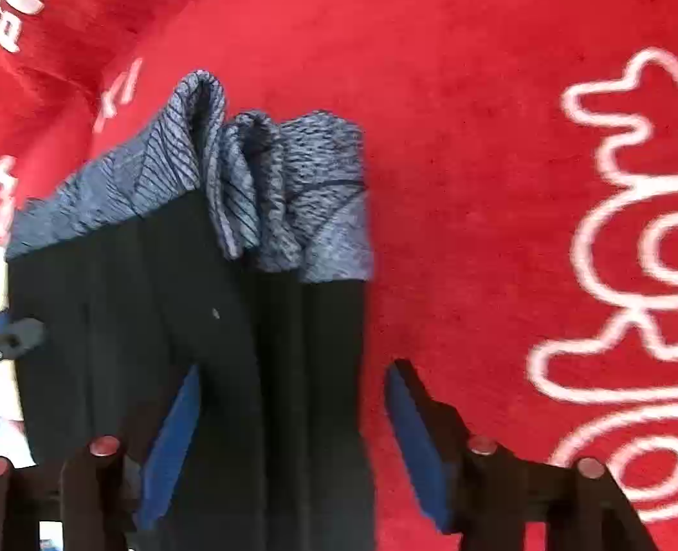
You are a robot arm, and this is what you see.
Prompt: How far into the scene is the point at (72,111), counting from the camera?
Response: Roughly 0.37 m

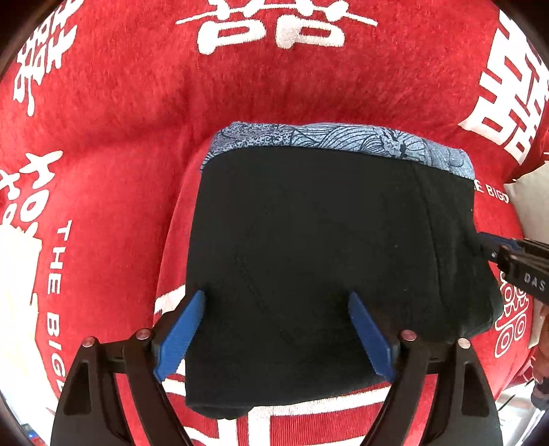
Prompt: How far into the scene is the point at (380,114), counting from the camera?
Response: Roughly 0.21 m

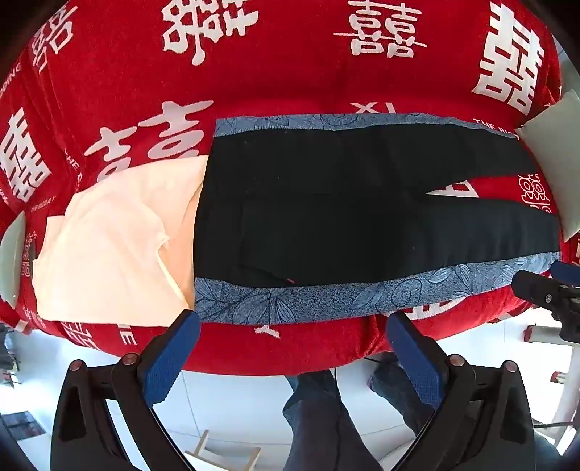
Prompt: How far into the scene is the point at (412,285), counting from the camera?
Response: Roughly 0.26 m

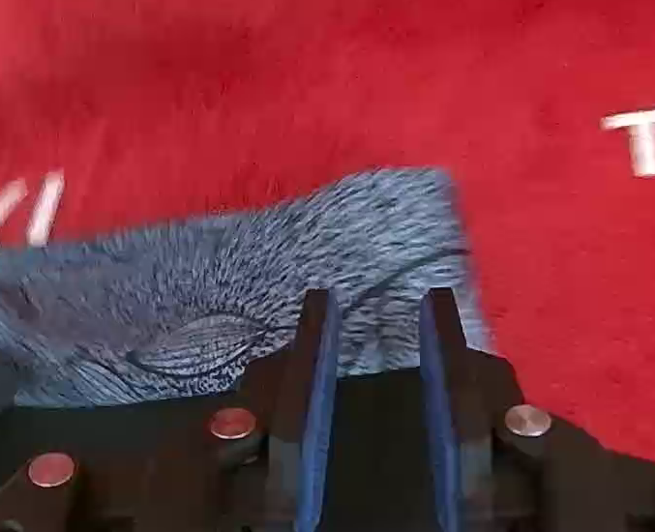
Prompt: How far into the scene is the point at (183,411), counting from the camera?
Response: Roughly 0.22 m

